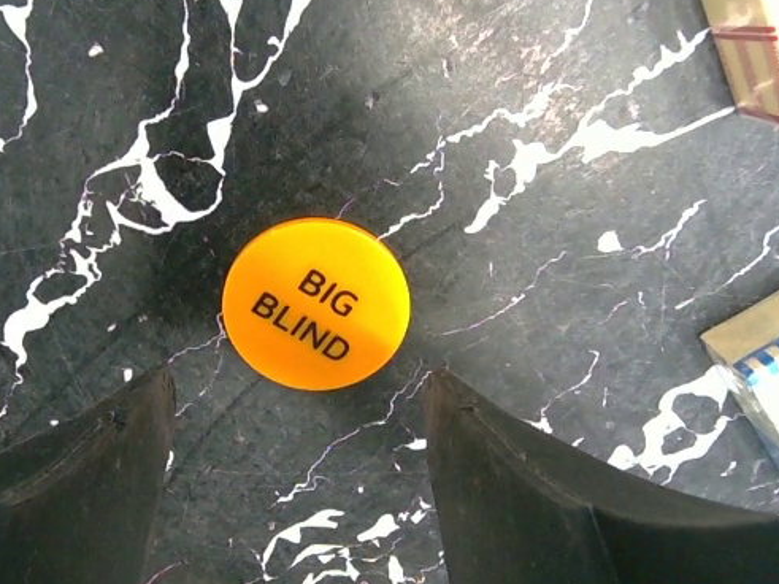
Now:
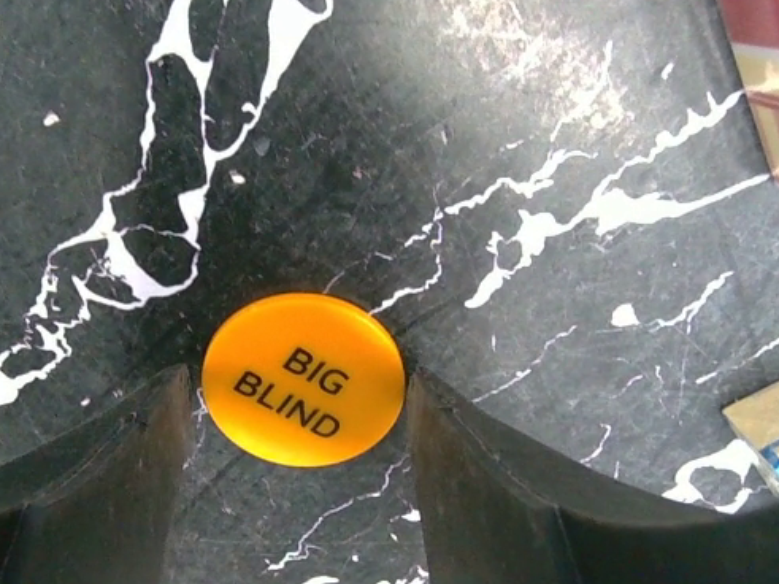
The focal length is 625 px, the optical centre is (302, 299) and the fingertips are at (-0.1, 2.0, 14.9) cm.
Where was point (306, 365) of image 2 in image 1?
[319, 287]
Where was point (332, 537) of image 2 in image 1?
[339, 467]
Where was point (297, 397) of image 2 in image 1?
[310, 319]
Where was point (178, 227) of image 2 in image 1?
[206, 154]
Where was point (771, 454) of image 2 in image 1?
[744, 366]
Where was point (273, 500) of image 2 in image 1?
[284, 428]
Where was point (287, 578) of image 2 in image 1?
[296, 511]
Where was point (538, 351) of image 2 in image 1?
[531, 276]
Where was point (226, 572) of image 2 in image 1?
[237, 505]
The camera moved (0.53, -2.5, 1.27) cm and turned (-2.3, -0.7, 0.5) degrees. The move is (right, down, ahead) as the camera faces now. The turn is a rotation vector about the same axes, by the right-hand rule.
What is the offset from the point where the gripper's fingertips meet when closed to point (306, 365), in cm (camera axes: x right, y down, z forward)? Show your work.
Match in image 1: (319, 287)
Lens distortion: small
Corrected for the turn = (319, 287) rotated by (2.3, 0.7, -0.5) degrees = (326, 262)
Shift in y = 262 - 365 = -103 px
Pixels from centre = 262 - 299 = -37 px
Depth = (focal length * move down - pixels from centre * move ahead) / shift = (625 * (-2.5) - (-37) * 1.27) / (-103) = (-1562.5 - (-46.99)) / (-103) = -1515.51 / (-103) = 14.7 cm
Right of the camera = (x - centre x) * depth / focal length = (306 - 302) * 14.7 / 625 = 0.1 cm
Down from the camera = (y - centre y) * depth / focal length = (365 - 299) * 14.7 / 625 = 1.6 cm
From the fingertips = (right, down, depth) - fingertips = (0.1, 1.6, 14.7) - (-0.1, 2.0, 14.9) = (0.2, -0.4, -0.2) cm
Is that point where the fingertips would close? yes
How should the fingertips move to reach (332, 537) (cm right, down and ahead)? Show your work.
Match in image 1: (339, 467)
Lens distortion: small
Corrected for the turn = (339, 467) rotated by (2.3, 0.7, -0.5) degrees = (348, 440)
Shift in y = 440 - 537 = -97 px
Pixels from centre = 440 - 299 = 141 px
Depth = (focal length * move down - pixels from centre * move ahead) / shift = (625 * (-2.5) - 141 * 1.27) / (-97) = (-1562.5 - 179.07) / (-97) = -1741.57 / (-97) = 18.0 cm
Right of the camera = (x - centre x) * depth / focal length = (332 - 302) * 18.0 / 625 = 0.9 cm
Down from the camera = (y - centre y) * depth / focal length = (537 - 299) * 18.0 / 625 = 6.9 cm
From the fingertips = (right, down, depth) - fingertips = (0.9, 6.9, 18.0) - (-0.1, 2.0, 14.9) = (1.0, 4.9, 3.1) cm
Is that point where the fingertips would close? no
